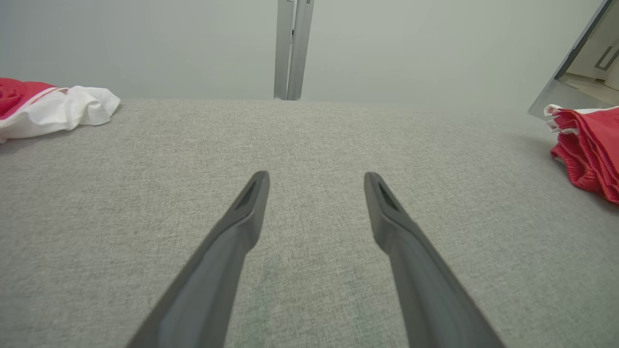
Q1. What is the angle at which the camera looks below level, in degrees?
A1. 41 deg

